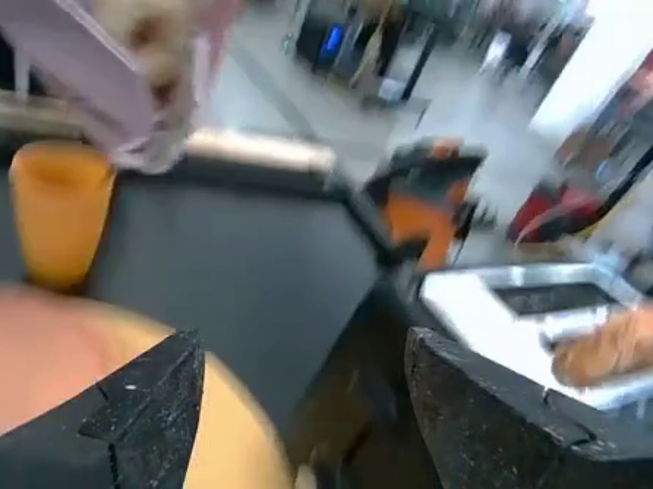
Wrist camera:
**Question:** How far ahead of your fingertips is the bread at column 636, row 343, counting only the way the gripper faces?
1: 0.13 meters
2: 0.27 meters
**Answer:** 1

**Question:** lateral delta fingertips to the bread at column 636, row 343
1: left 0.19 meters
2: right 0.19 meters
**Answer:** 2

